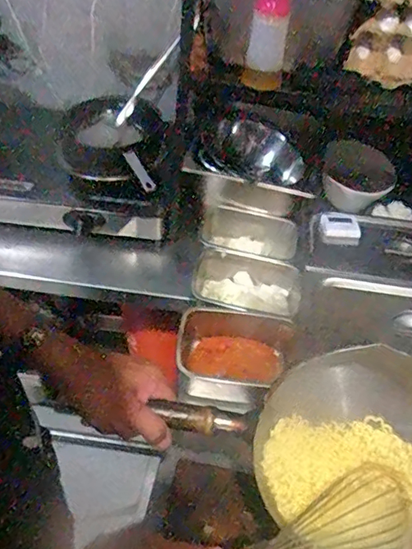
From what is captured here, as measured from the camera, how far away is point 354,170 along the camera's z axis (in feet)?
3.52

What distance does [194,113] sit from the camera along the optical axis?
3.515 feet

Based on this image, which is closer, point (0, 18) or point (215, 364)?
point (215, 364)

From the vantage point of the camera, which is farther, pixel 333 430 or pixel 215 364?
pixel 215 364

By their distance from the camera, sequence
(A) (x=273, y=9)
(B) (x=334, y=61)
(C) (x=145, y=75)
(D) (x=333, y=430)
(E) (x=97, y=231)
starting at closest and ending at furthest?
1. (D) (x=333, y=430)
2. (A) (x=273, y=9)
3. (B) (x=334, y=61)
4. (E) (x=97, y=231)
5. (C) (x=145, y=75)

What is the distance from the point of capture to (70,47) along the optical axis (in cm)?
116.0

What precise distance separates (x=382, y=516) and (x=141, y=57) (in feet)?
3.35

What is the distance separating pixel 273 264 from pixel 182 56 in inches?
20.69

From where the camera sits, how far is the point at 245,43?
788 mm

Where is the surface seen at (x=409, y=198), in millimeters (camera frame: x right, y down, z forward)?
(425, -160, 1047)

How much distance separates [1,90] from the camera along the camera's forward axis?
1.23 metres

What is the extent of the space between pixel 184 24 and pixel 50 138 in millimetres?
379

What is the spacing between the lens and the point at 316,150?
1.08 m

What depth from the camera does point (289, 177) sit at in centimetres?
115.1

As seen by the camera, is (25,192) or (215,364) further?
(25,192)

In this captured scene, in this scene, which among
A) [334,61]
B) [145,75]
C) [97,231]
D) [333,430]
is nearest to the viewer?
[333,430]

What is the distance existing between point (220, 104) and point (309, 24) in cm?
24.9

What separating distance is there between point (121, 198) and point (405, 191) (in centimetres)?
58.6

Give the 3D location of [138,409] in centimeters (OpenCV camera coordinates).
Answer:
(-6.2, 12.3, 46.0)

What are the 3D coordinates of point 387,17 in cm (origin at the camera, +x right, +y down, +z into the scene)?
(28.8, -40.7, 78.6)

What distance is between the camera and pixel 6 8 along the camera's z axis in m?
1.12

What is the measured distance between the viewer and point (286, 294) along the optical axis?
0.89 meters

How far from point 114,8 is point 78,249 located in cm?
55.4
